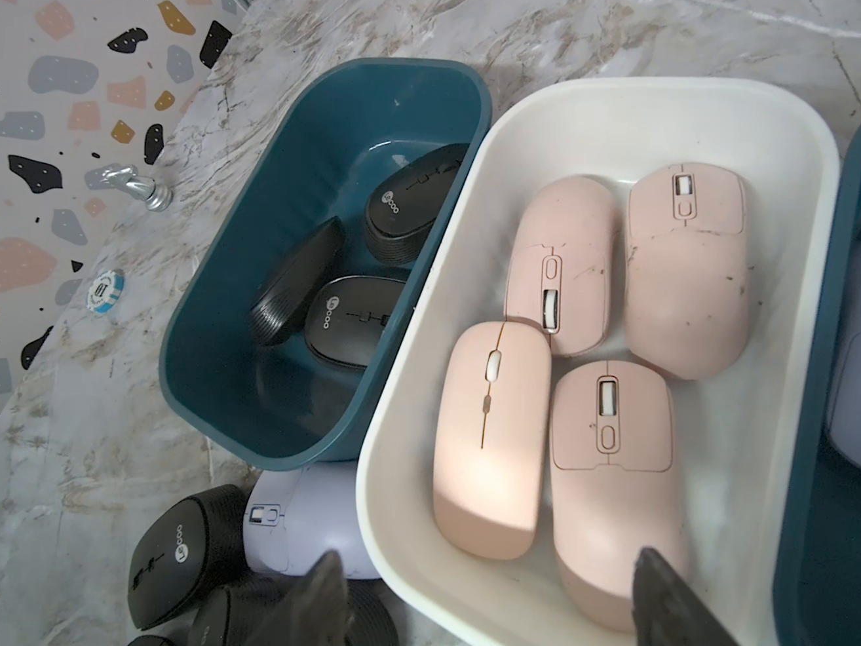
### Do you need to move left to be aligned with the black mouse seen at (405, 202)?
Yes.

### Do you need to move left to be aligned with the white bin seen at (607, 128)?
No.

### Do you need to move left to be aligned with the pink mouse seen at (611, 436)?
No.

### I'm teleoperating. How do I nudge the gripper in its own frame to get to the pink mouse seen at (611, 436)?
0.052 m to the right, 0.040 m down and 0.091 m forward.

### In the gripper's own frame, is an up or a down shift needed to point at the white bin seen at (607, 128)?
Up.

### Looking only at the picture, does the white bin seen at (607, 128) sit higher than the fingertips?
Yes.

